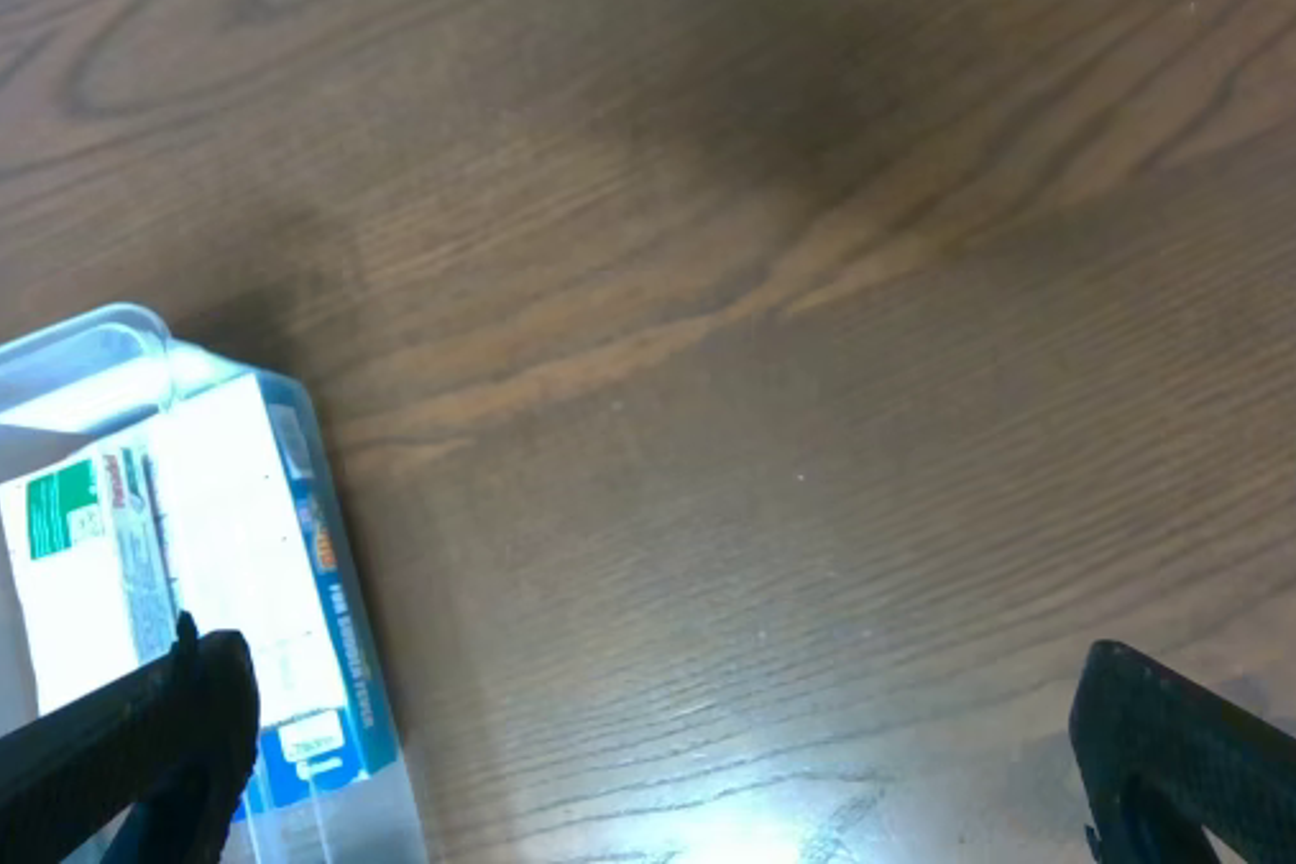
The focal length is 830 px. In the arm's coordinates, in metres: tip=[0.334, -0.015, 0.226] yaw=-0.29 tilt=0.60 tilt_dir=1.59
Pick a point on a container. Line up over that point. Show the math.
Container: pixel (8, 412)
Spot straight below the gripper: (787, 572)
Offset right in the picture ~ -0.295 m
Offset up in the picture ~ 0.060 m
Picture right, in the arm's axes = (cos(yaw), sin(yaw)) = (cos(-0.29), sin(-0.29)) = (0.958, -0.286)
Picture up, in the arm's axes = (-sin(yaw), cos(yaw)) = (0.286, 0.958)
Move = offset right * picture right + offset up * picture up = -0.295 * (0.958, -0.286) + 0.060 * (0.286, 0.958) = (-0.265, 0.142) m
New position = tip + move = (0.334, -0.015) + (-0.265, 0.142) = (0.069, 0.127) m
Length of the move = sqrt((-0.265)**2 + 0.142**2) = 0.301 m
Lined up already (within 0.02 m)? 0.301 >= 0.02, so no
